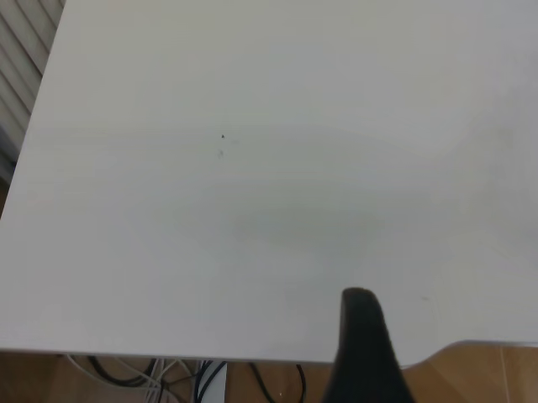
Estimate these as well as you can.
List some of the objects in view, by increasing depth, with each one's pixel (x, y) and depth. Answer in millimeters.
white radiator: [28, 28]; 690 mm
black cable: [139, 380]; 1291 mm

